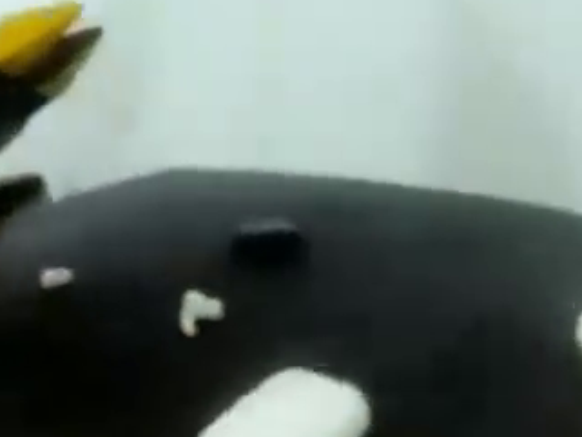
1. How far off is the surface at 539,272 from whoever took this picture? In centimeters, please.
About 26.1 cm.
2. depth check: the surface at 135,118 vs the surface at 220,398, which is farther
The surface at 135,118.
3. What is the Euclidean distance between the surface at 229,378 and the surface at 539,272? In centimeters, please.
About 25.4 cm.
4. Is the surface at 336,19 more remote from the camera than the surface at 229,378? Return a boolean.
True
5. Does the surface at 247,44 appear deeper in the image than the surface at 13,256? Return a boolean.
True
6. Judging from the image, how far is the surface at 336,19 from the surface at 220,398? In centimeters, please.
About 58.2 cm.
